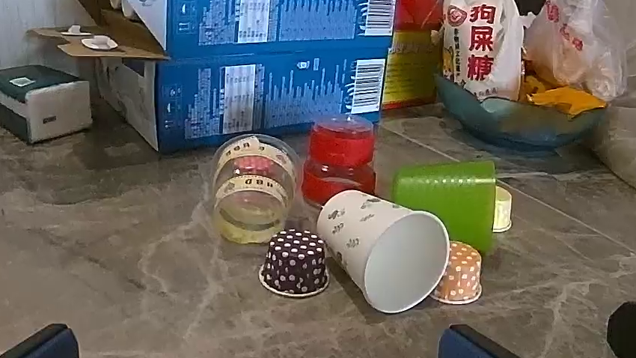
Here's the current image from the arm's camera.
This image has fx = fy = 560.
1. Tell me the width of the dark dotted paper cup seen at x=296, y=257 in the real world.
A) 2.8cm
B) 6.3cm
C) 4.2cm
C
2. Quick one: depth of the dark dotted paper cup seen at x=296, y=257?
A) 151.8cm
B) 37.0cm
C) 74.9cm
B
